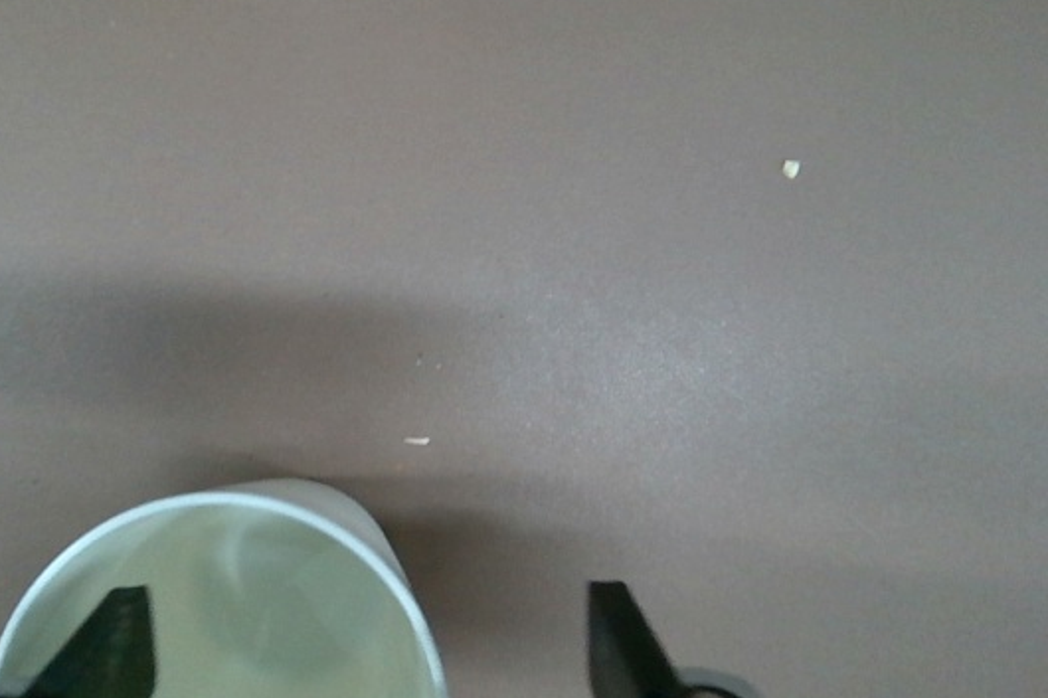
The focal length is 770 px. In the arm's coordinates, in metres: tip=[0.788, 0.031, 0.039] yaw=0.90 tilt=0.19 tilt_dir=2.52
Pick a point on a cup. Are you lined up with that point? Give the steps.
Cup: pixel (299, 665)
Spot straight below the gripper: (378, 560)
Offset right in the image ≈ -0.022 m
Offset up in the image ≈ -0.027 m
Image right, in the arm's axes = (cos(yaw), sin(yaw)) = (cos(0.90), sin(0.90)) = (0.622, 0.783)
Image up, in the arm's axes = (-sin(yaw), cos(yaw)) = (-0.783, 0.622)
Move = offset right × image right + offset up × image up = -0.022 × (0.622, 0.783) + (-0.027) × (-0.783, 0.622) = (0.007, -0.034) m
New position = tip + move = (0.788, 0.031) + (0.007, -0.034) = (0.795, -0.003) m
Distance to move = √(0.007² + (-0.034)²) = 0.035 m
Lined up (within 0.02 m)? 0.035 ≥ 0.02, so no
